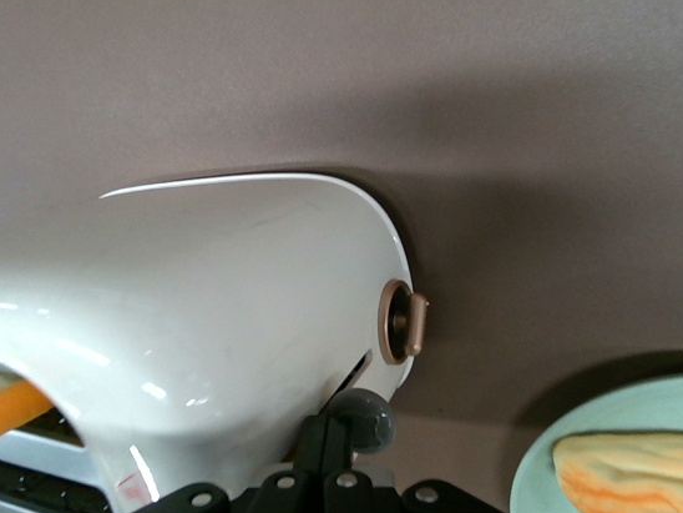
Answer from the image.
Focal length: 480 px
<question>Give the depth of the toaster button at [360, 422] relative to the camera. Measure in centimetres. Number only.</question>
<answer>15.7</answer>
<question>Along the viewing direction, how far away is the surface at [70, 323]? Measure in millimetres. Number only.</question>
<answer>133</answer>
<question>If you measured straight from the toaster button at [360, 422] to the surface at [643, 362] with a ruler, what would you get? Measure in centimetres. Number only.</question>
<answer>15.2</answer>
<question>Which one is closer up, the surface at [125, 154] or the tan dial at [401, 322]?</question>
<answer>tan dial at [401, 322]</answer>
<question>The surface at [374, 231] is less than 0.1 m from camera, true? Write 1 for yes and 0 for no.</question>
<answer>0</answer>
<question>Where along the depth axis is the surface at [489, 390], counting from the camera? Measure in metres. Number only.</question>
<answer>0.262</answer>
